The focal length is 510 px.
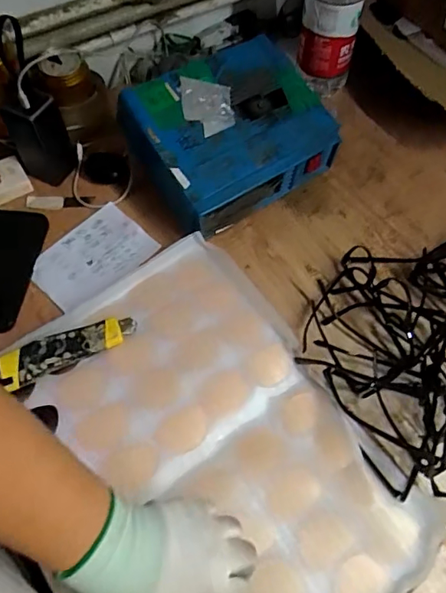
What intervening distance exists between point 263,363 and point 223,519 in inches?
6.62

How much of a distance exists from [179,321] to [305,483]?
21.7 centimetres

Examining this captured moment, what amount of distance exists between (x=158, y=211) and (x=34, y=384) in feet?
1.00

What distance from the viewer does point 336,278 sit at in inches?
25.48

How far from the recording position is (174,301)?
0.60m

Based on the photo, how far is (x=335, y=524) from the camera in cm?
49.2

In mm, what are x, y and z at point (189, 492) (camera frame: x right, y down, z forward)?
(-31, 188, 518)

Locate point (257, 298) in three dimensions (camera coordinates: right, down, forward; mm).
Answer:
(42, 1, 612)

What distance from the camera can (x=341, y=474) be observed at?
51.1 centimetres

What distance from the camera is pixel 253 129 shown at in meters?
0.64

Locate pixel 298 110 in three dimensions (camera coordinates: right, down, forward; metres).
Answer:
(0.100, -0.248, 0.648)

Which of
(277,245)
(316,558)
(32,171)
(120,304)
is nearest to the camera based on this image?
(316,558)

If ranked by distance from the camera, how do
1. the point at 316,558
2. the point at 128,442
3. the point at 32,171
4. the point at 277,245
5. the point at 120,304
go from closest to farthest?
1. the point at 316,558
2. the point at 128,442
3. the point at 120,304
4. the point at 277,245
5. the point at 32,171

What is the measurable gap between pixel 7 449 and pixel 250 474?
9.64 inches

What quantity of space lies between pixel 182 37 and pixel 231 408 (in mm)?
633

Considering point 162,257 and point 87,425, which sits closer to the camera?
point 87,425

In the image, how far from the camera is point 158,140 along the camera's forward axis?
609mm

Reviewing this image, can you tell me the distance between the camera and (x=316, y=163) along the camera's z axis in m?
0.68

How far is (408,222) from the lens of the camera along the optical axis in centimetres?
69.2

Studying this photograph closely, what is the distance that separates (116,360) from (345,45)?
0.56m

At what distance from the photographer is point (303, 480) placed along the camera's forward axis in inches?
20.18

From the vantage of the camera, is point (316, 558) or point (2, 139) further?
point (2, 139)
